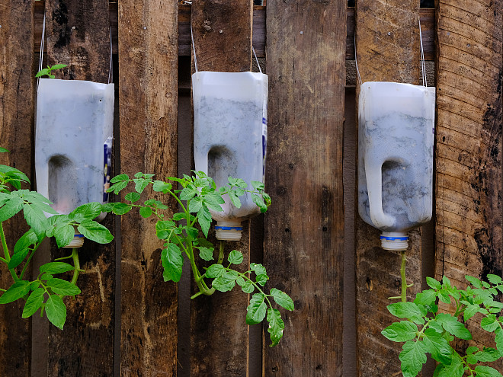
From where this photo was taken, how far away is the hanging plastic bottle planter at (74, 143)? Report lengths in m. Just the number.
0.908
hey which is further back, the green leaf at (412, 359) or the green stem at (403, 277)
green stem
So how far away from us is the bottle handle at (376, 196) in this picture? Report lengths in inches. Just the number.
35.8
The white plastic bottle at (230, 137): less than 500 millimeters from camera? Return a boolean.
false
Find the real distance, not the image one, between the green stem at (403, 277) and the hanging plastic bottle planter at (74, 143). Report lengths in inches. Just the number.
20.3
